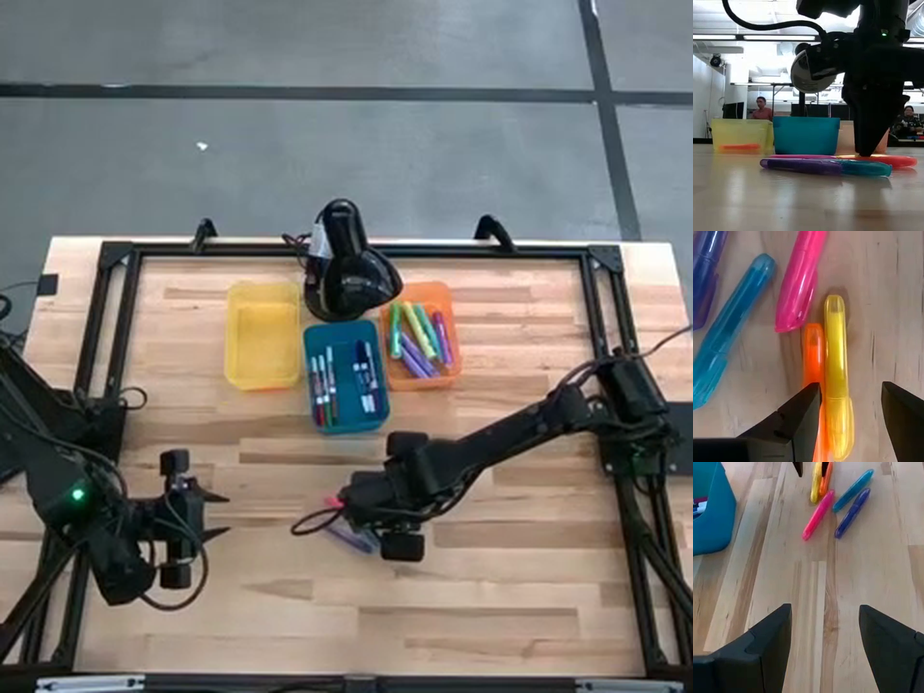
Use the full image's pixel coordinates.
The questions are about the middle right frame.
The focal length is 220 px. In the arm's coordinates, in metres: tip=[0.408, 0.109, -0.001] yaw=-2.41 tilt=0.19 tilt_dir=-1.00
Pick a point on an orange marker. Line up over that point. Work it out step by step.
Orange marker: pixel (813, 360)
Spot straight below the gripper: (851, 386)
Error right in the picture ≈ -0.019 m
Error up in the picture ≈ 0.015 m
Picture right, in the arm's axes = (cos(yaw), sin(yaw)) = (cos(-2.41), sin(-2.41)) = (-0.744, -0.668)
Picture up, in the arm's axes = (-sin(yaw), cos(yaw)) = (0.668, -0.744)
Move = error right × picture right + error up × picture up = -0.019 × (-0.744, -0.668) + 0.015 × (0.668, -0.744) = (0.024, 0.002) m
Target = tip + move = (0.408, 0.109) + (0.024, 0.002) = (0.432, 0.111) m
Length of the move = √(0.024² + 0.002²) = 0.024 m
Lined up to begin with (within 0.02 m)? 0.024 ≥ 0.02, so no
